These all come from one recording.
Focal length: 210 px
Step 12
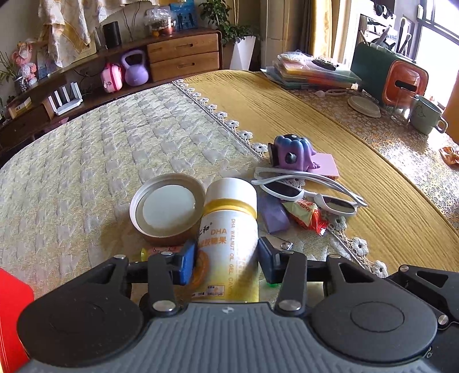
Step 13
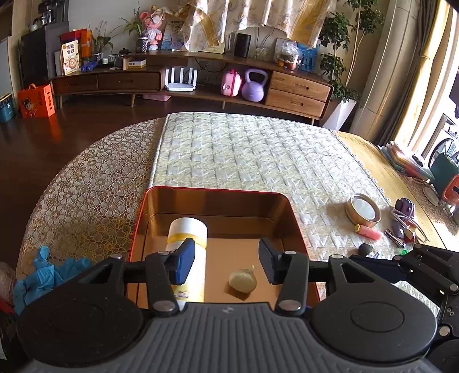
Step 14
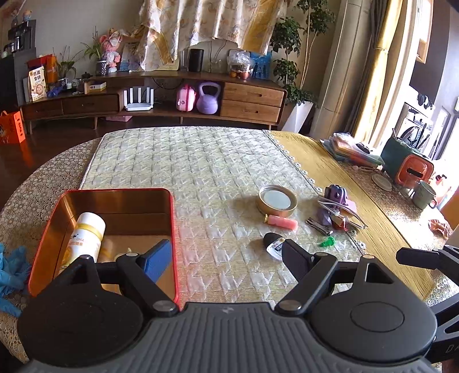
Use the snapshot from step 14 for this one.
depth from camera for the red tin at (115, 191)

28.8 centimetres.

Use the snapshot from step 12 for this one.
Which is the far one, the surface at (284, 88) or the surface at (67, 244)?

The surface at (284, 88).

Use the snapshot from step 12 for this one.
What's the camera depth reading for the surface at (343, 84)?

41.3 centimetres.

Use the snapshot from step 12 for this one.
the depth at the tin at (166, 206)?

19.6 centimetres.

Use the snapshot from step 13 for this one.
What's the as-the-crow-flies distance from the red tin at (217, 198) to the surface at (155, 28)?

181.4 centimetres.

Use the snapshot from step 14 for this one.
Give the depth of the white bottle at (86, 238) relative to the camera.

22.4 centimetres.

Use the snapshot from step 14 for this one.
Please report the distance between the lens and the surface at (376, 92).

129.8 centimetres.

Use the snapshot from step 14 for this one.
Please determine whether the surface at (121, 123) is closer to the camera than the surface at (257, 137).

No.

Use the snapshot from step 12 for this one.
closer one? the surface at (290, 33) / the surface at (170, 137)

The surface at (170, 137).

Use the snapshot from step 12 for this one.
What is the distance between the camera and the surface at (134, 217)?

18.6 centimetres.

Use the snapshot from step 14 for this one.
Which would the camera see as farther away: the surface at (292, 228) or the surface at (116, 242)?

The surface at (292, 228).

